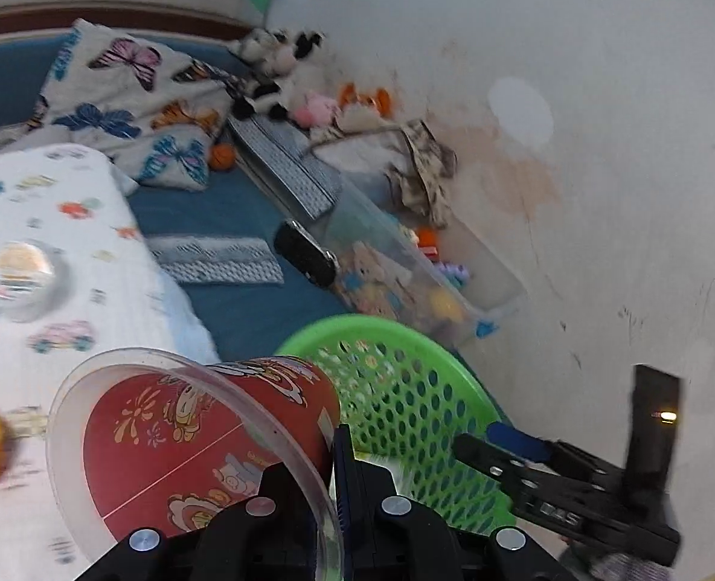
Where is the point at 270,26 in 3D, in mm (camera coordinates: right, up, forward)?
(-309, 1091, 1203)

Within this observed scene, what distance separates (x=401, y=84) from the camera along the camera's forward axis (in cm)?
96.4

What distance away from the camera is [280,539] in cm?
6.3

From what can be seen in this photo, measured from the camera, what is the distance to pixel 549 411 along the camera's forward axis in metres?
0.812

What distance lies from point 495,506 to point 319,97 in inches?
44.00

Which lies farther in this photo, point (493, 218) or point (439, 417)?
point (493, 218)

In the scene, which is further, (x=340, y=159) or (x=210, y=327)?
(x=340, y=159)

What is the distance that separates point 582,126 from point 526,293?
0.429 m

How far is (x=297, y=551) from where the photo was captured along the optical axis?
0.199 feet

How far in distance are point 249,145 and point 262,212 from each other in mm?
257

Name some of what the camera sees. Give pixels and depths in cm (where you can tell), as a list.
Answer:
- red cartoon-print cup (201, 444)
- small clear lidded cup (20, 278)
- green basket (413, 408): 40.8 cm

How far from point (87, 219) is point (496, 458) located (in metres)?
0.389

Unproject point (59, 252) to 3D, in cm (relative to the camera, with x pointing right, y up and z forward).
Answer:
(-24.8, 4.2, 24.0)

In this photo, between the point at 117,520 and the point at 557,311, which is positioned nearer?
the point at 117,520

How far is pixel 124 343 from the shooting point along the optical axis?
0.219 m

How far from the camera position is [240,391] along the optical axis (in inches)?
3.08

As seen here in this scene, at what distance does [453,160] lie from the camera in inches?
34.22

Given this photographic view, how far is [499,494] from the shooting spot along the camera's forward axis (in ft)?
1.007
